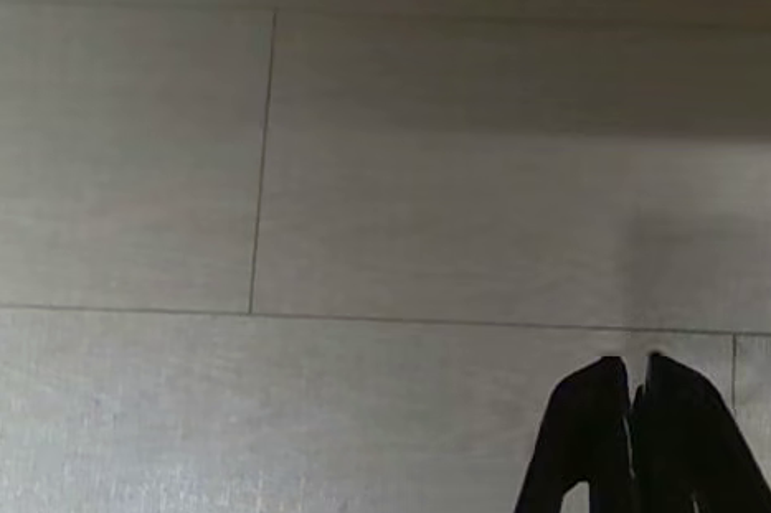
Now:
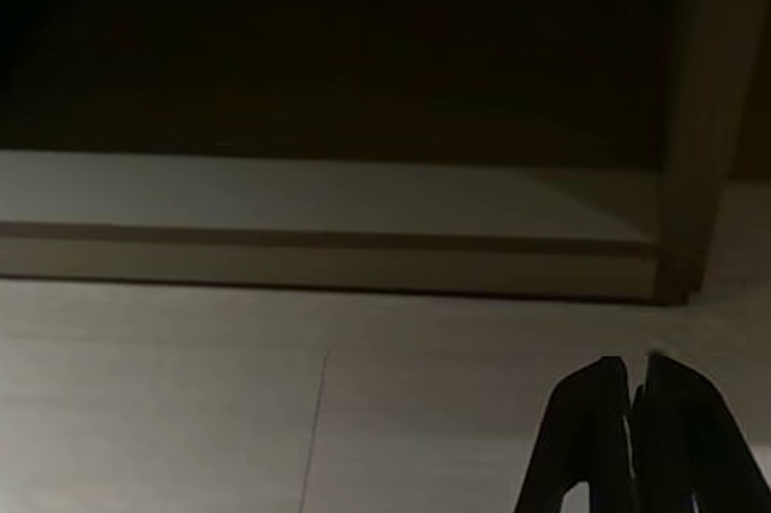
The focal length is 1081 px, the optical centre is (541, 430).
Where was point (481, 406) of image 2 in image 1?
[472, 89]
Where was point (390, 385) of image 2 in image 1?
[357, 61]
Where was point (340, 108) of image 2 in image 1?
out of view
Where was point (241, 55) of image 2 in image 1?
out of view
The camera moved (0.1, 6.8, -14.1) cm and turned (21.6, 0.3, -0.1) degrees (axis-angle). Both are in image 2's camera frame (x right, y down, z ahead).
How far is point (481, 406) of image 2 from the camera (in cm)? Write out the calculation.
In image 1: (472, 89)
Lens distortion: small
Without the rotation = (472, 89) rotated by (-21.6, -0.3, 0.1) degrees = (470, 507)
Parallax in y = 507 - 406 = 101 px
Pixels from centre = 507 - 430 = 77 px
Depth = (focal length · move down - pixels from centre · move ahead) / parallax = (1081 · 6.8 - 77 · (-14.1)) / 101 = (7350.8 - (-1085.7)) / 101 = 8436.5 / 101 = 83.5 cm
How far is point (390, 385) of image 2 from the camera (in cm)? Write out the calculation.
In image 1: (357, 61)
Lens distortion: small
Without the rotation = (357, 61) rotated by (-21.6, -0.3, 0.1) degrees = (361, 482)
Parallax in y = 482 - 385 = 97 px
Pixels from centre = 482 - 430 = 52 px
Depth = (focal length · move down - pixels from centre · move ahead) / parallax = (1081 · 6.8 - 52 · (-14.1)) / 97 = (7350.8 - (-733.2)) / 97 = 8084 / 97 = 83.3 cm
